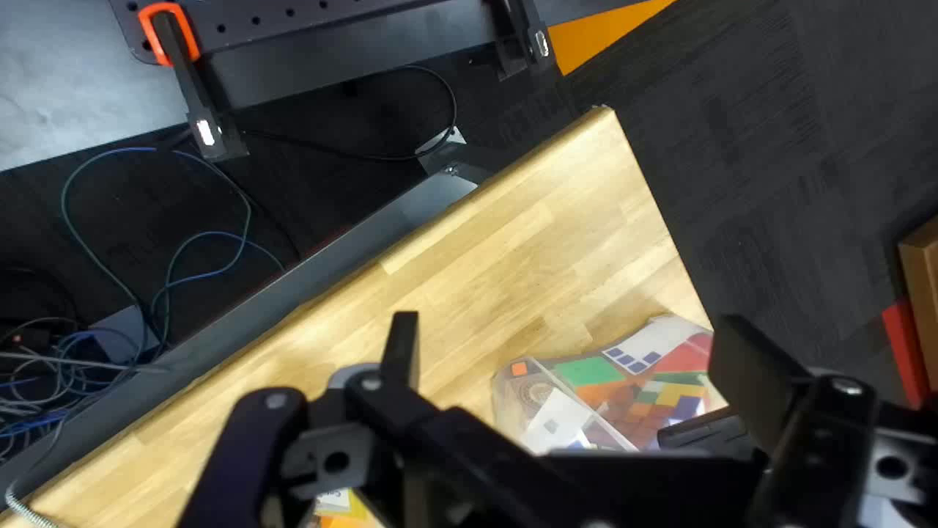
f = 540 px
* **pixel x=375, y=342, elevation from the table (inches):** 0.0
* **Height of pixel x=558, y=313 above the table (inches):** 0.0
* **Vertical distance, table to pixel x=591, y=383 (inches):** 2.6
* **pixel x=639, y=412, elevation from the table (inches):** 4.9
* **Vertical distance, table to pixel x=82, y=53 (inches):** 1.7
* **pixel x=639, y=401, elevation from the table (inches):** 4.3
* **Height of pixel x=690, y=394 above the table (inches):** 4.8
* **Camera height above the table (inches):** 19.1
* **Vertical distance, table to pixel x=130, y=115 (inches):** 1.6
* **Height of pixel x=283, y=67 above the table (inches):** 2.4
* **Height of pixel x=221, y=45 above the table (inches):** 2.6
